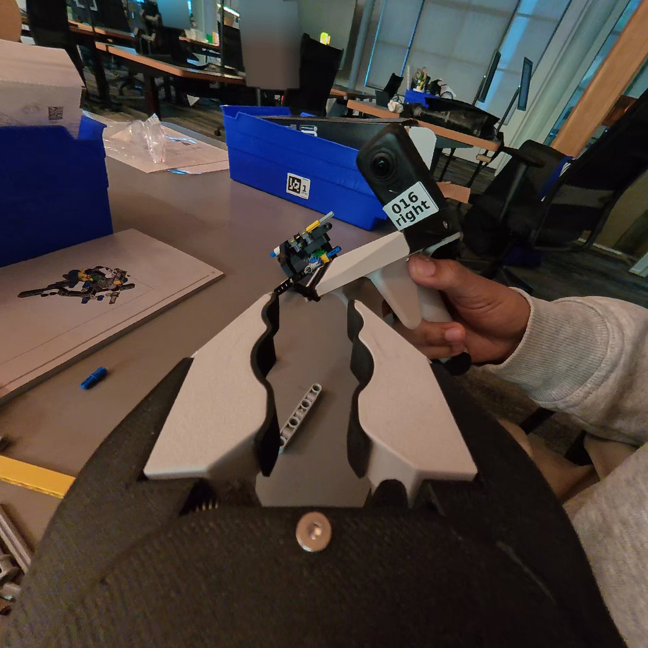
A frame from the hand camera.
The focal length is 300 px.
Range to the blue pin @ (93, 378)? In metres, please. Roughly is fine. 0.18
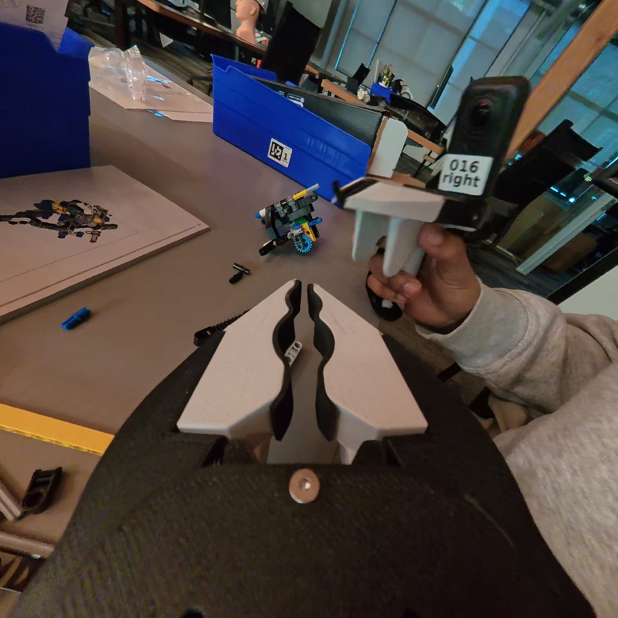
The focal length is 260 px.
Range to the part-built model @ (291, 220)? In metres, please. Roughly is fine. 0.29
